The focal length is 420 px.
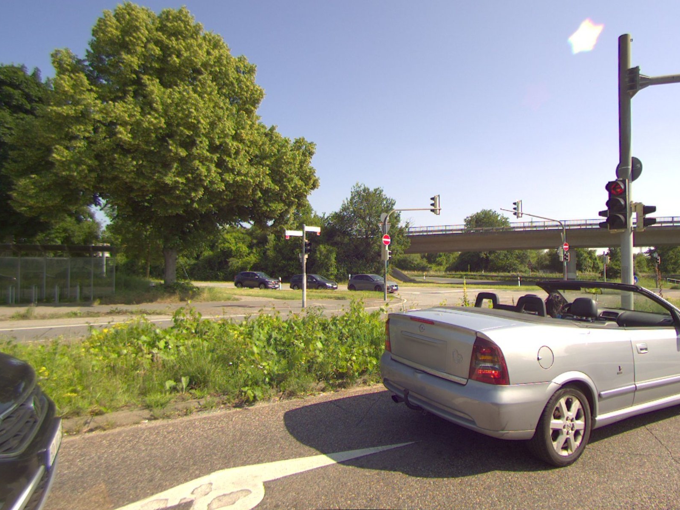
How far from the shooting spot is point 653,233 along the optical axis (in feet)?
171

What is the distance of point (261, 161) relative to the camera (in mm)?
20528

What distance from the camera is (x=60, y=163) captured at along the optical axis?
17.8m

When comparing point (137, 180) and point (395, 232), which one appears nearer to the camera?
point (137, 180)

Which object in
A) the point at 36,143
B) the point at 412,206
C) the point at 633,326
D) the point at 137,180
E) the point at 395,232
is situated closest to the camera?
the point at 633,326

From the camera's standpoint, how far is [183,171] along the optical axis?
17784 mm

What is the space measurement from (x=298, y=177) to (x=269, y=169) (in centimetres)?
242

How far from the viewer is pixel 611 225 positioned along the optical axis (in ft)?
31.2

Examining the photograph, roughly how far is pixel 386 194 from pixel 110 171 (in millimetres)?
38217

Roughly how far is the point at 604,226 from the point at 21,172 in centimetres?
2460

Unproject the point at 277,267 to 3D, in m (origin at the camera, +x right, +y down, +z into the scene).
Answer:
(-7.79, 1.47, 53.32)

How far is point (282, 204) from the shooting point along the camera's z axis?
840 inches

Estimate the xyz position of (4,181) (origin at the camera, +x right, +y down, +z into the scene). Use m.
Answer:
(-18.24, -3.84, 23.98)

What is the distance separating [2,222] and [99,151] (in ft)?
39.5

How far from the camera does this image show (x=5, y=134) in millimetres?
23580

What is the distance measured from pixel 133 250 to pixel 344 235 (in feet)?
78.1

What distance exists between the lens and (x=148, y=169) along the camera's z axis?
18.0 meters

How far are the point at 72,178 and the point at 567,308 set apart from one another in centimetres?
2023

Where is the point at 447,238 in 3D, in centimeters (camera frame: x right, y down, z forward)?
(1523, -230, 5825)

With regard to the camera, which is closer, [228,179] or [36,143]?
[228,179]

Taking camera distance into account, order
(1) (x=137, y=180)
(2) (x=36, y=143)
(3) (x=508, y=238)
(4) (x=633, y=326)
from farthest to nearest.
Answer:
(3) (x=508, y=238) > (2) (x=36, y=143) > (1) (x=137, y=180) > (4) (x=633, y=326)

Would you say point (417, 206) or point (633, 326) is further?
point (417, 206)

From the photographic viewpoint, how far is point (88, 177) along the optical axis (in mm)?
18012
